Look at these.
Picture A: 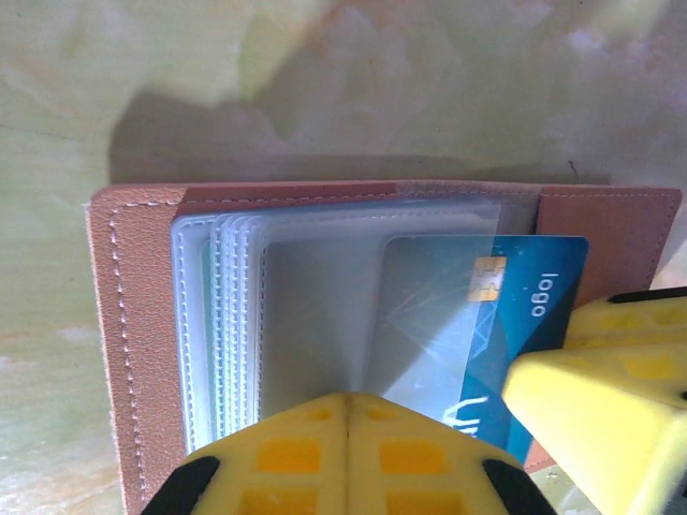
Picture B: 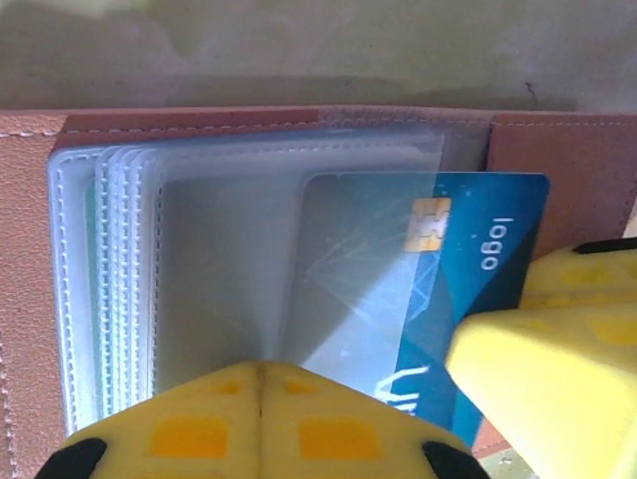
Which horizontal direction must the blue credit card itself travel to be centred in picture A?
left
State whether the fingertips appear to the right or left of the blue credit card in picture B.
left
